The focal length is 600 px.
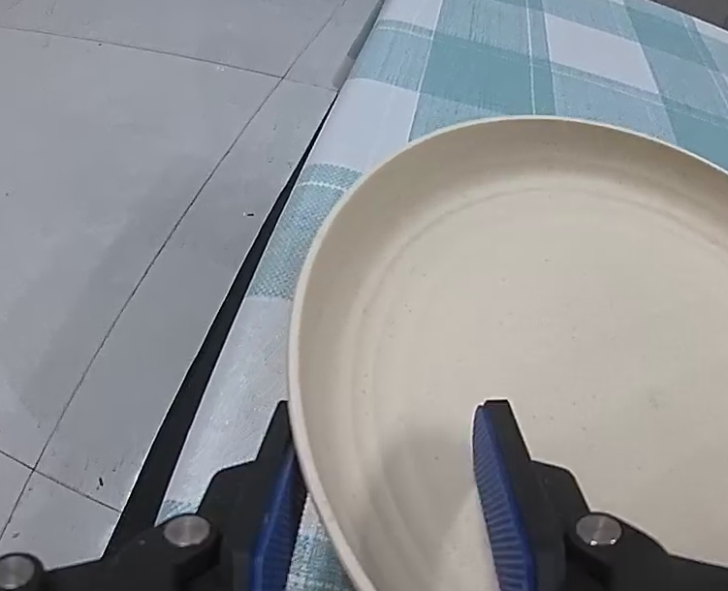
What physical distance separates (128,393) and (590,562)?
0.665 metres

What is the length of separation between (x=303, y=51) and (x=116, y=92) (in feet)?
1.284

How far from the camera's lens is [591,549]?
2.83 inches

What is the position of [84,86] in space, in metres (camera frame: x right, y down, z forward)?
(-0.542, -0.392, 1.005)

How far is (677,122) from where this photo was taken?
0.315 meters

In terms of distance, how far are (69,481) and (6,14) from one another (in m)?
1.211

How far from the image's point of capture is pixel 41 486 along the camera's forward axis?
0.566m

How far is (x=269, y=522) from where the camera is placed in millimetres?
84

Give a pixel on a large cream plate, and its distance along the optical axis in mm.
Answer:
(604, 337), 160 mm

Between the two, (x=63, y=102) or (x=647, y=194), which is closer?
(x=647, y=194)

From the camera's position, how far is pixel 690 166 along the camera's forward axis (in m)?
0.188

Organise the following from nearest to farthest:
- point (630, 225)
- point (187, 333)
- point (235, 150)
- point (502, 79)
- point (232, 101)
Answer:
point (630, 225) → point (502, 79) → point (187, 333) → point (235, 150) → point (232, 101)

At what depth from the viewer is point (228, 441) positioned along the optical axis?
0.555ft

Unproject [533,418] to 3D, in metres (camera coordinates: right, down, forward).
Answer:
(0.043, 0.031, 0.145)

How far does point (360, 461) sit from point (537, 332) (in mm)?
64

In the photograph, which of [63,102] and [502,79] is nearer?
[502,79]

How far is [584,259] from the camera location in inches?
6.92

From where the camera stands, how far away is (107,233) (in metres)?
0.797
